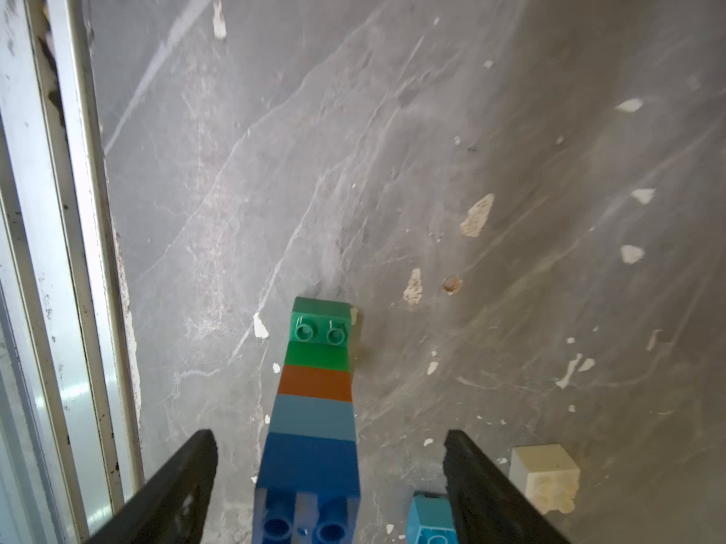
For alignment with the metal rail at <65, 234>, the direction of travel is left.
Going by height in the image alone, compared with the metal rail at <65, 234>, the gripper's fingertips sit lower.
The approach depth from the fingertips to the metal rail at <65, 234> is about 90mm.
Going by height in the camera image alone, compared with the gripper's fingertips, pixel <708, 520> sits lower.
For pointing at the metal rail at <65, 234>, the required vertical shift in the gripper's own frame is up.
